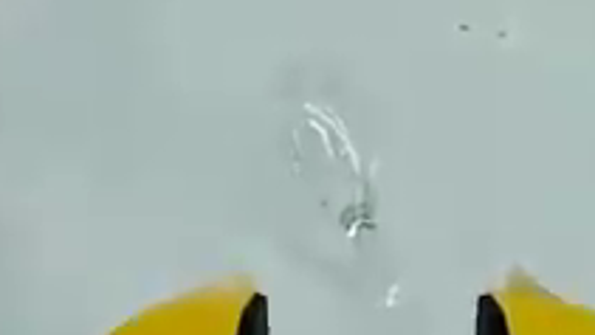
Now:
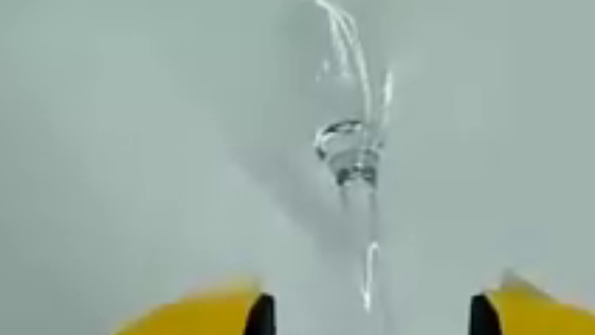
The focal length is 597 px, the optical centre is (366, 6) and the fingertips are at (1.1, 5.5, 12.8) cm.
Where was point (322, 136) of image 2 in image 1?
[318, 207]
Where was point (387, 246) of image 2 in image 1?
[395, 284]
